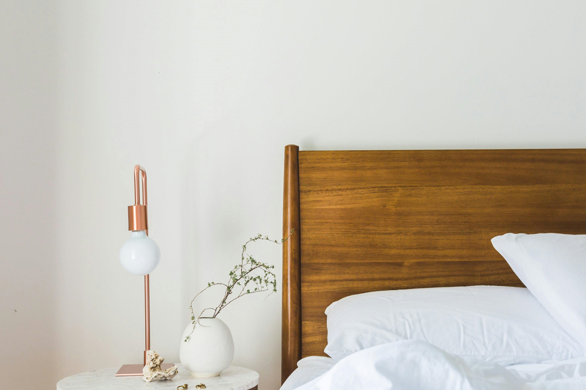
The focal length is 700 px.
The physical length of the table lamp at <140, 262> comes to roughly 0.5 metres.
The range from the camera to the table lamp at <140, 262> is 1.6 metres.
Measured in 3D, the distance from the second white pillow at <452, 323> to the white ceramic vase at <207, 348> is 0.5 metres.
